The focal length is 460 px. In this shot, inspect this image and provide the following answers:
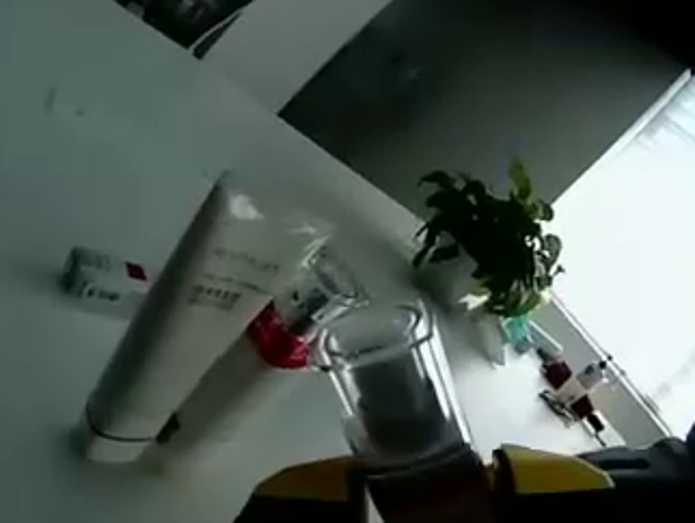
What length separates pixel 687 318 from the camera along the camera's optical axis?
75.12 inches

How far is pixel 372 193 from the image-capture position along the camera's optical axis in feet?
4.669

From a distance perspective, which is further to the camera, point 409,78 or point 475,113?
point 409,78

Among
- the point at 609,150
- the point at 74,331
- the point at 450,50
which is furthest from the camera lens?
the point at 450,50

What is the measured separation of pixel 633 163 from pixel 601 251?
0.599 m

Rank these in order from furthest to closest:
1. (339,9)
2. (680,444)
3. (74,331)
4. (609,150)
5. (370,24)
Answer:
1. (370,24)
2. (339,9)
3. (609,150)
4. (74,331)
5. (680,444)

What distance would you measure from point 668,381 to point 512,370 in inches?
60.33

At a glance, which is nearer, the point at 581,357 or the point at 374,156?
the point at 581,357

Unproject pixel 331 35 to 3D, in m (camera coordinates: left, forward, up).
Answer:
(0.163, 2.873, 1.536)

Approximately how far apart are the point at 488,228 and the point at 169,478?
872 millimetres

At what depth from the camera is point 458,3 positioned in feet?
10.729

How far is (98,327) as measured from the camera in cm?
28.3

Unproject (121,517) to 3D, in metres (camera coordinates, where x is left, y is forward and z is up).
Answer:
(0.127, 0.194, -0.134)

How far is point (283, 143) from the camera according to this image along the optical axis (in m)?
1.044

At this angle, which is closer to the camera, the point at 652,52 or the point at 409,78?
the point at 652,52

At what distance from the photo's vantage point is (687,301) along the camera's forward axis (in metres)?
1.926

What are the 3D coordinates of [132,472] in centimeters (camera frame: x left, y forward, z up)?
(12.9, 22.3, -11.9)

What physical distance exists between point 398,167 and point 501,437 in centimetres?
264.7

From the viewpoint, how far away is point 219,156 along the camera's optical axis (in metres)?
0.676

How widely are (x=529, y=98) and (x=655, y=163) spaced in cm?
94.0

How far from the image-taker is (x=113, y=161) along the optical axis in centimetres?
43.7

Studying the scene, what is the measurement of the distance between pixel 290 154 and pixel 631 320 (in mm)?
2051

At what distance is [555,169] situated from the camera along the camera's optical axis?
2497 mm
